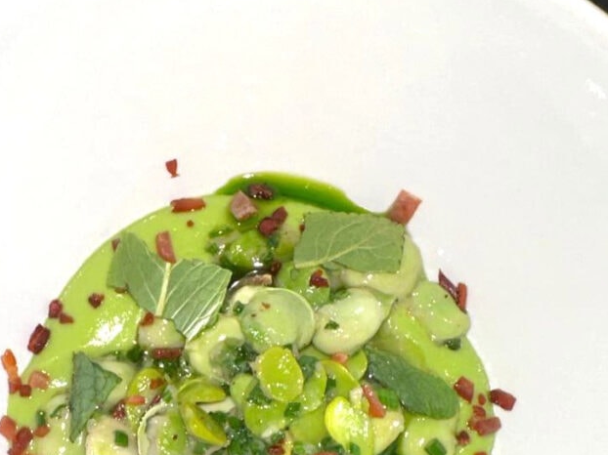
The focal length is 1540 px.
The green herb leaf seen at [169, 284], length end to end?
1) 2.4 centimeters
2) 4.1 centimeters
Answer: 1
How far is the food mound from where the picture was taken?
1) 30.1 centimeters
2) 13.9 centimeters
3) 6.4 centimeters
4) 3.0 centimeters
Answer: 1
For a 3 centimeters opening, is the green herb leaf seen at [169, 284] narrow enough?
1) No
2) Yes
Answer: 2
